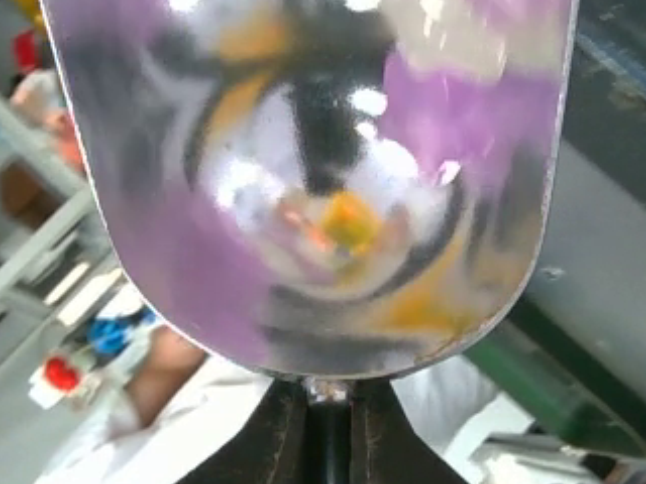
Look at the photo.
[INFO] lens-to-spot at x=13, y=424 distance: 229.9 cm
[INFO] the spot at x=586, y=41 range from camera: 24.6 cm
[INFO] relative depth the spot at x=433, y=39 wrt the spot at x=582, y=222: -23.6 cm
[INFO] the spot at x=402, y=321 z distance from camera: 12.4 cm
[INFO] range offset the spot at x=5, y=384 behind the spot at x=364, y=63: 220.6 cm
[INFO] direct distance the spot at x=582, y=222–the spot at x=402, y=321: 25.3 cm
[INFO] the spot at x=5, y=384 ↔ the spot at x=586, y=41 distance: 235.5 cm
